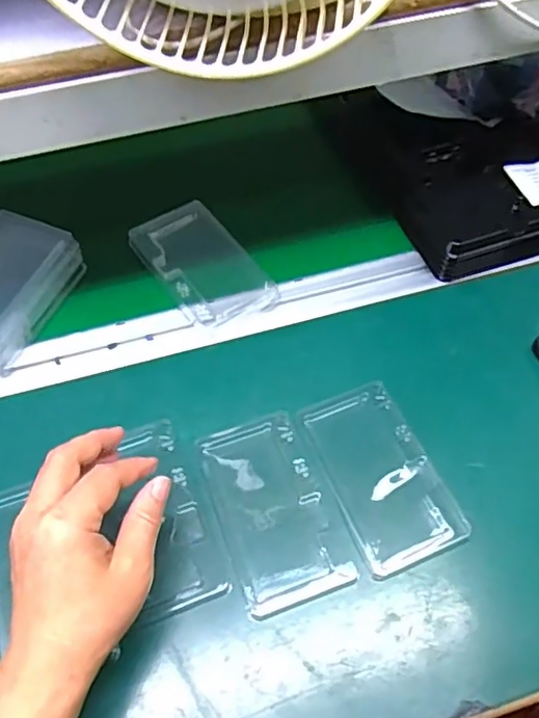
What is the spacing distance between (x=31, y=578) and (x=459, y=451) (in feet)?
0.975

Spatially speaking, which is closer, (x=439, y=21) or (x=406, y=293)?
(x=439, y=21)

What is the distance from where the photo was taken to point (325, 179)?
664mm

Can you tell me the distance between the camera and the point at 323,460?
0.449 metres

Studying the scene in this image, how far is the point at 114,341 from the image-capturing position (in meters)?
0.517

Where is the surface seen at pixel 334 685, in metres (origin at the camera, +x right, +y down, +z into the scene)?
(0.039, 0.197, 0.381)

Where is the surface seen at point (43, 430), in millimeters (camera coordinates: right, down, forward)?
(-162, 52, 452)

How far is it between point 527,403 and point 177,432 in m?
0.259

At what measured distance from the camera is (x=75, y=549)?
318 millimetres

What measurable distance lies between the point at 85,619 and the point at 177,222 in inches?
13.85

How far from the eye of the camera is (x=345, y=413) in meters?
0.468

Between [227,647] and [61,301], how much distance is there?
301 mm

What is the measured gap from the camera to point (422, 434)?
463 mm

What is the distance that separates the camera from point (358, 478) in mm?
444

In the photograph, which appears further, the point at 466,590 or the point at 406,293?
the point at 406,293

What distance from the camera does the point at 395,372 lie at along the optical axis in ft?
1.594

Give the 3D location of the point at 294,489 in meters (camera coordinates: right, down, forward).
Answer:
(0.017, 0.090, 0.438)

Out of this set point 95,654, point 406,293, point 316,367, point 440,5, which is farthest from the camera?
point 406,293

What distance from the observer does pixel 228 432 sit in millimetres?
461

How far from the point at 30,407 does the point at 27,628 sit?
0.608ft

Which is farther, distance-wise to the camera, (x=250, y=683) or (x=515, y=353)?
(x=515, y=353)

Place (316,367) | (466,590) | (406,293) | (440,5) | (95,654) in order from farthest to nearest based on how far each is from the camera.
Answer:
(406,293) > (316,367) > (466,590) > (440,5) > (95,654)

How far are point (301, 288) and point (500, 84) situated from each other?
9.96 inches
